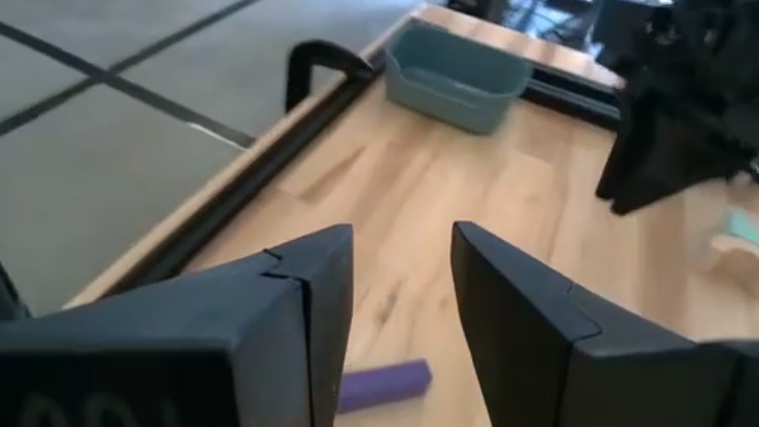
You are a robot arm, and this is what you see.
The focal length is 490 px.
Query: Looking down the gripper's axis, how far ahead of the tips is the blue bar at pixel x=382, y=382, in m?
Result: Approx. 0.14 m
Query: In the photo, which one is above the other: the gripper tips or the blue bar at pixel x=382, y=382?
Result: The gripper tips
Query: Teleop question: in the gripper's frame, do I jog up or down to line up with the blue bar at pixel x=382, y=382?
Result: Down
